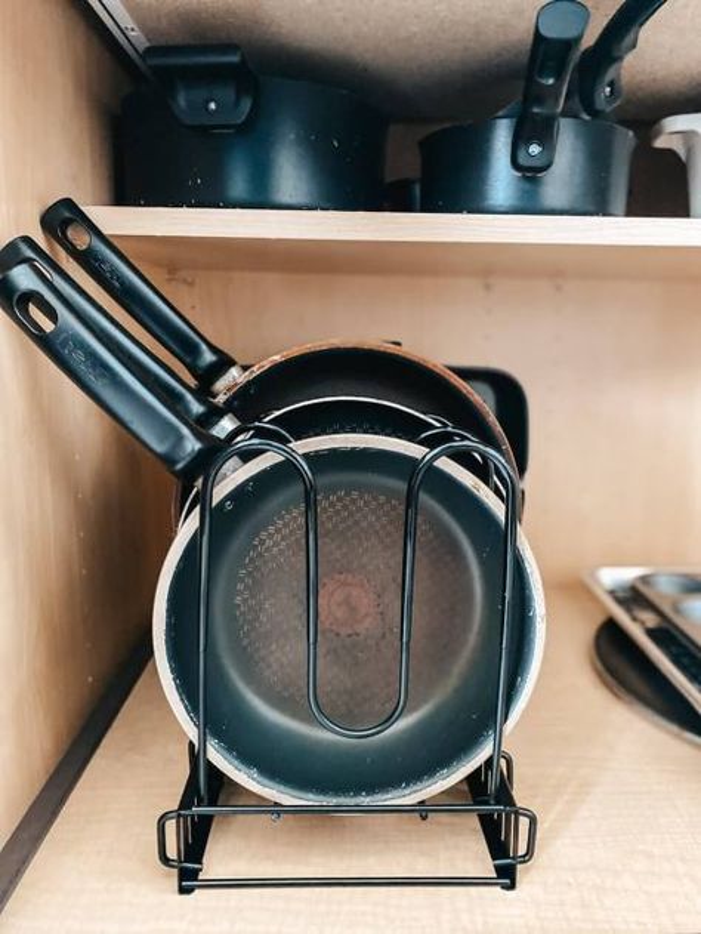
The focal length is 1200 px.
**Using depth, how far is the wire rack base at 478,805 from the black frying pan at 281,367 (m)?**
0.343

